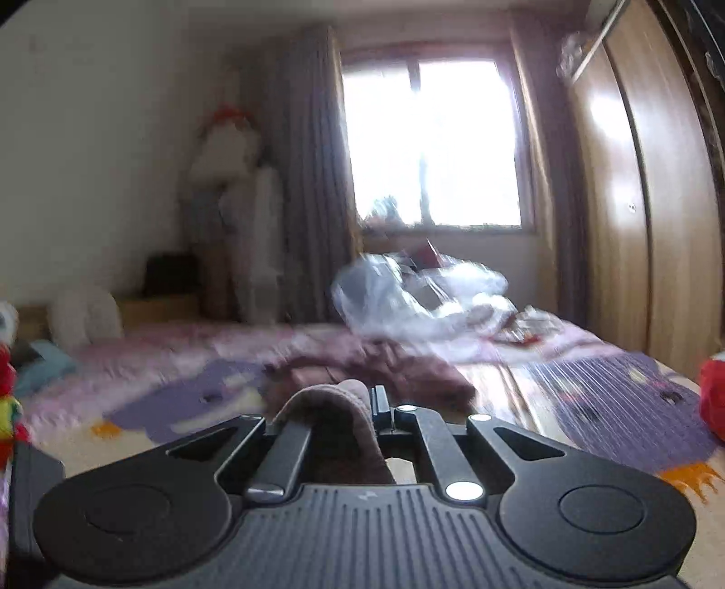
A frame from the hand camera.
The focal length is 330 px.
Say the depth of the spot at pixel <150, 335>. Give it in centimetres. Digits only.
132.6
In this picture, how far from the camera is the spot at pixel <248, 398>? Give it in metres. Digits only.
0.651
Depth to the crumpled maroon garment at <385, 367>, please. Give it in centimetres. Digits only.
64.1
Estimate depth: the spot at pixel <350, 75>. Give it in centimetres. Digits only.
210.6
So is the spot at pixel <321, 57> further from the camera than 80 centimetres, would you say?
Yes.
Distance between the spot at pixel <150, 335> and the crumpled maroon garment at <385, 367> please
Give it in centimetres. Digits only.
123.0
